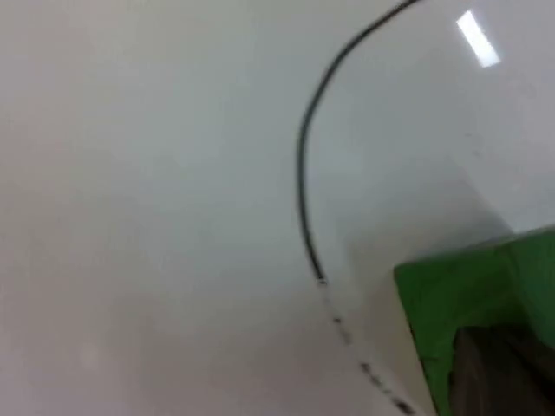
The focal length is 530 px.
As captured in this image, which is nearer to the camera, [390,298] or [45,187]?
[45,187]

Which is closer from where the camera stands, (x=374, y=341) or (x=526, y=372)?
(x=526, y=372)

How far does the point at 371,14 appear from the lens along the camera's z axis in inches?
7.56

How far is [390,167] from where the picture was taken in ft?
0.590

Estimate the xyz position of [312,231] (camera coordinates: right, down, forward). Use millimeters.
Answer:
(10, 4, 166)

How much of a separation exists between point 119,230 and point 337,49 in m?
0.096

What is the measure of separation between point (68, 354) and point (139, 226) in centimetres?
3.8

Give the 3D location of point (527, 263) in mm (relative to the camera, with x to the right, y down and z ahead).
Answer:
(58, 11, 127)

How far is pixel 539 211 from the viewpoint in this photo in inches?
7.63

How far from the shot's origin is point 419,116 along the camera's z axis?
0.617ft

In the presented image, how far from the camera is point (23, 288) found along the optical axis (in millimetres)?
138

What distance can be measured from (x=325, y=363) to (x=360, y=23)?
11.7 centimetres

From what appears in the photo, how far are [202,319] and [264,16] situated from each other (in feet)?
0.332

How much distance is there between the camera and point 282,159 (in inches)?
6.64

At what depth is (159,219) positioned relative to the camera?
15.3 centimetres

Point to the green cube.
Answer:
(464, 295)

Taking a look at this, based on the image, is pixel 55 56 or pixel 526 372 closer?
pixel 526 372

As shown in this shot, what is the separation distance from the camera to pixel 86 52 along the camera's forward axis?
0.157 meters
